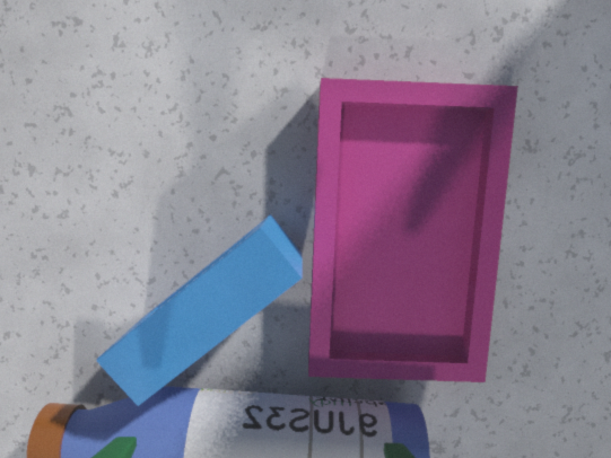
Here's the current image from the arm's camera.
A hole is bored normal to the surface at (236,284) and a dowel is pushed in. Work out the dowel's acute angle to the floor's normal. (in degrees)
0 deg

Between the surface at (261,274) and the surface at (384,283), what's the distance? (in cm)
7.1 centimetres

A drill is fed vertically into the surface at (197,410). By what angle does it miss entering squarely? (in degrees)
66 deg

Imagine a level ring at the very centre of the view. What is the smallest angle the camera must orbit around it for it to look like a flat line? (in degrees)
84 deg

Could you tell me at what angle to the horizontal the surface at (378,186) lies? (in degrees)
0 deg

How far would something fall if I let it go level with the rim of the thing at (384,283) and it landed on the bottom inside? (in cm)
1.0 centimetres

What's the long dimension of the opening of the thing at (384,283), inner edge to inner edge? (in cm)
10.9 centimetres

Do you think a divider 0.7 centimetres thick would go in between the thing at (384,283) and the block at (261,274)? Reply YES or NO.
NO

